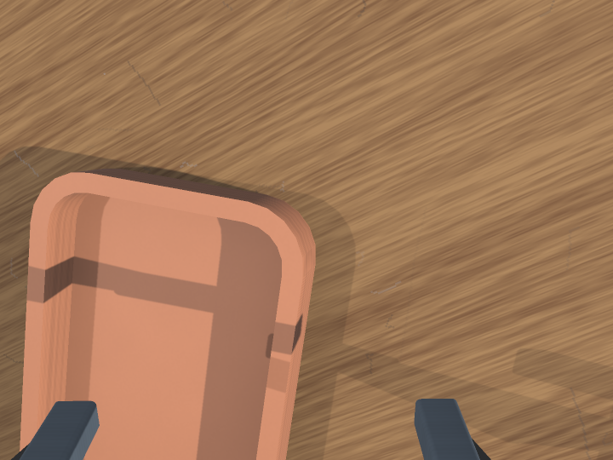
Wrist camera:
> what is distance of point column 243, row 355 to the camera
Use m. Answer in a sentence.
The photo places point column 243, row 355 at a depth of 0.167 m.
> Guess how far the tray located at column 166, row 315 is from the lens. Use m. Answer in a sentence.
The range from the camera to the tray located at column 166, row 315 is 0.170 m.
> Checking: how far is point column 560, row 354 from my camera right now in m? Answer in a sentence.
Point column 560, row 354 is at a depth of 0.150 m.
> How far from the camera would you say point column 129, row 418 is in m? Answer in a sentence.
Point column 129, row 418 is at a depth of 0.179 m.
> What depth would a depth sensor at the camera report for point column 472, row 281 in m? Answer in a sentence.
Looking through the camera, point column 472, row 281 is about 0.152 m away.
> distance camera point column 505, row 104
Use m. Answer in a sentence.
Point column 505, row 104 lies at roughly 0.143 m from the camera.
